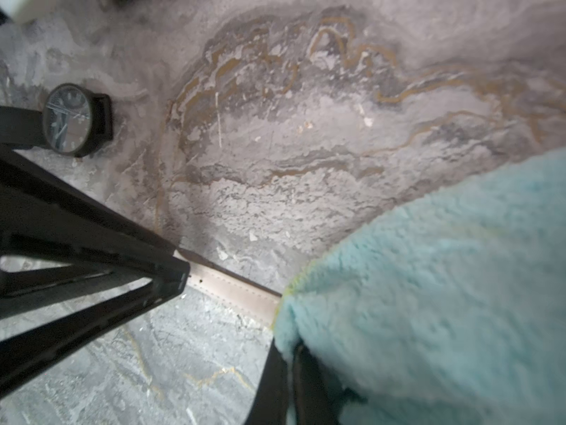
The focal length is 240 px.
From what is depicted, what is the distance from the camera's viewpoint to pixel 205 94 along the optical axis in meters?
0.126

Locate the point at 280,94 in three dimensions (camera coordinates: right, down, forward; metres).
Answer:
(-0.001, -0.052, 0.111)

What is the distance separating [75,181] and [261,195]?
0.456 ft

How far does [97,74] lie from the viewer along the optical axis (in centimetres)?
15.6

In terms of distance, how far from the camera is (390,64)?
0.308ft

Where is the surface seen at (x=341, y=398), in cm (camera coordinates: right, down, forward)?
(1.7, 5.1, 6.9)

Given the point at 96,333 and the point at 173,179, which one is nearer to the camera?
the point at 96,333

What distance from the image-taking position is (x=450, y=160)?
8.7cm

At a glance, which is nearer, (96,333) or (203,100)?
(96,333)

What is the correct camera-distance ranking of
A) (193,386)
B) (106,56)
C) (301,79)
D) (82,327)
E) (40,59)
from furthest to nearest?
1. (40,59)
2. (106,56)
3. (193,386)
4. (301,79)
5. (82,327)

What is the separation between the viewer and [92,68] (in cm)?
15.7

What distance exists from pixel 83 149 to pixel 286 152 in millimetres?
129

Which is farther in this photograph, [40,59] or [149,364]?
[40,59]

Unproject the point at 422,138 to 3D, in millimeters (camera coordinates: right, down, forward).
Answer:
(54, -27, 90)

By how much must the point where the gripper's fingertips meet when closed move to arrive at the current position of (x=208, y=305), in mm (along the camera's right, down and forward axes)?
(-48, -4, 33)

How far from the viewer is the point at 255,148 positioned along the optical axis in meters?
0.116

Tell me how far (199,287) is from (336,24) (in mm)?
135

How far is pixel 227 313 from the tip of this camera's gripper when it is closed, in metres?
0.046

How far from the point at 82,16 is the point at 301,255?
0.205 m

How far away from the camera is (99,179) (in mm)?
156

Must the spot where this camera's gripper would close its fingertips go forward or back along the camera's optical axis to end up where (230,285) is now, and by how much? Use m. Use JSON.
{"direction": "forward", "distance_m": 0.027}

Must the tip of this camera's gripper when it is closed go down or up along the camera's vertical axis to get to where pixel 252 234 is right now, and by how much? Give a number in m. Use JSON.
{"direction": "up", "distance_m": 0.040}

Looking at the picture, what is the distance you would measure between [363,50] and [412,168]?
5.0cm

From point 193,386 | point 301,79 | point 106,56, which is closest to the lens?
point 301,79

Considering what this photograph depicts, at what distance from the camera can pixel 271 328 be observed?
0.115 m

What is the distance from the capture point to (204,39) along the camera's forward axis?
126mm
